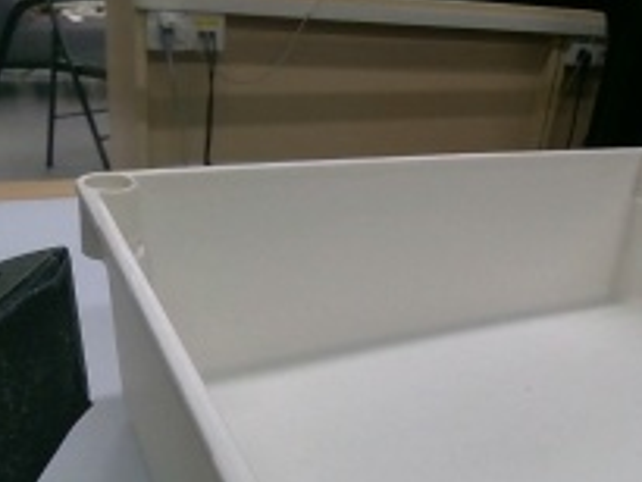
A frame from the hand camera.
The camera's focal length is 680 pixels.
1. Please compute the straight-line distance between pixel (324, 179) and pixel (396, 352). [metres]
0.08 metres
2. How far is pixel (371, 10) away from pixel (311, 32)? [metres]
0.16 metres
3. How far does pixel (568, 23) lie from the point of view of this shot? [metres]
1.87 metres
